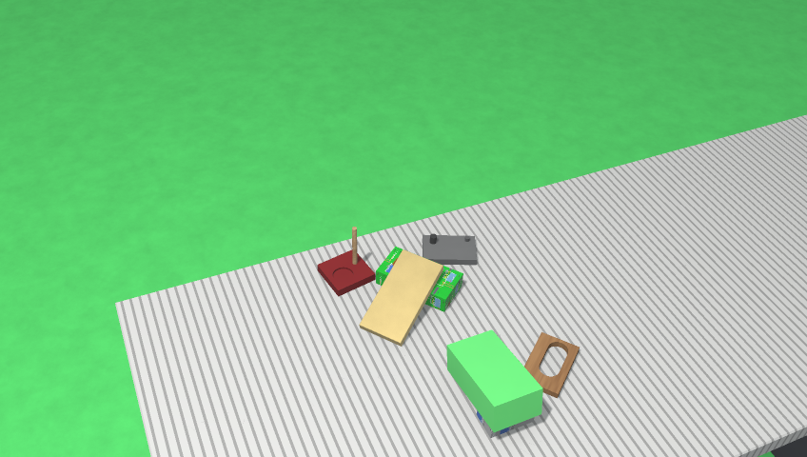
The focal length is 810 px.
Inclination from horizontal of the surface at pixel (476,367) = 12°
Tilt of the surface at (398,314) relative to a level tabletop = 18°
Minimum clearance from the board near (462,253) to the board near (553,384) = 15.2cm
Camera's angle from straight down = 47°
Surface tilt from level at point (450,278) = 0°
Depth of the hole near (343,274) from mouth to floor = 0.3cm
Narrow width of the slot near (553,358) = 2.6cm
